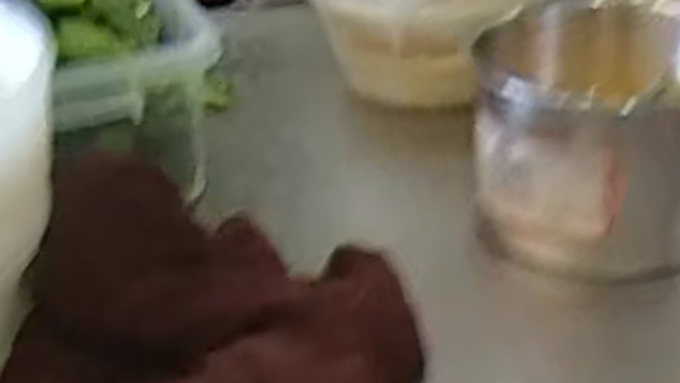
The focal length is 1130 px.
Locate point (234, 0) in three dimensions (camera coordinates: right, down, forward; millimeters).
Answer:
(-140, -252, 1494)

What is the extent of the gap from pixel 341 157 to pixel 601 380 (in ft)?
0.689

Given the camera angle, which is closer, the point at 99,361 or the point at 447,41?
the point at 99,361

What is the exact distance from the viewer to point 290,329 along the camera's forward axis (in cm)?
44.1

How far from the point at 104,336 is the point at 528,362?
0.207 m

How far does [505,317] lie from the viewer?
563mm

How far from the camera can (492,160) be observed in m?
0.556

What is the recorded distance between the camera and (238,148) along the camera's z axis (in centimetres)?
67.2

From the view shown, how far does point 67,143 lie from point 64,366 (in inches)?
5.54

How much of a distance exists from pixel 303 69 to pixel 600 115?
1.085 feet

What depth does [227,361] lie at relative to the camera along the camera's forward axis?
439 millimetres

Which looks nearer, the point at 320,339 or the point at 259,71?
the point at 320,339

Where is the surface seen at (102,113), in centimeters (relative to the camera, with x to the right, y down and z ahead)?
(-11.7, -3.9, 55.0)

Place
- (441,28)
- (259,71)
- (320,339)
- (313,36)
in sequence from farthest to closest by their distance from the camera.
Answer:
(313,36) → (259,71) → (441,28) → (320,339)

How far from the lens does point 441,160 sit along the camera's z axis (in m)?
0.644

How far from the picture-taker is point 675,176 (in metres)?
0.535

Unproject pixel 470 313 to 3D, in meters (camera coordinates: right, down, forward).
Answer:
(0.063, 0.060, 0.567)

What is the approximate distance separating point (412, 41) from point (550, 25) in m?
0.094

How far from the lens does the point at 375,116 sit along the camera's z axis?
2.365 feet

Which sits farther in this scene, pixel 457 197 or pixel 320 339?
pixel 457 197

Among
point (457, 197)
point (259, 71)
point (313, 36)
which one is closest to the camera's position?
point (457, 197)

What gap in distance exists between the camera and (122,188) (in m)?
0.512

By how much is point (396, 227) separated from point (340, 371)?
7.42 inches
